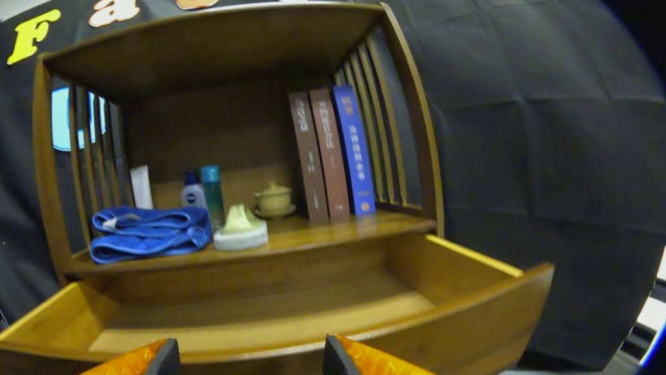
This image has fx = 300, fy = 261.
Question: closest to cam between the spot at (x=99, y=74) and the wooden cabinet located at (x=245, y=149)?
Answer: The spot at (x=99, y=74)

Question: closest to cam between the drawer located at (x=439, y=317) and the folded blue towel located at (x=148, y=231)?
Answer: The drawer

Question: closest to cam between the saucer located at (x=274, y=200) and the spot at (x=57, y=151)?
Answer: The saucer located at (x=274, y=200)

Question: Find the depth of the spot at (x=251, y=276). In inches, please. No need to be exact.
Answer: 18 inches

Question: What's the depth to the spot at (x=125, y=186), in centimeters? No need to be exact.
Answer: 56 centimeters

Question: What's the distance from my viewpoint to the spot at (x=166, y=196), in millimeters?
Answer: 640 millimeters

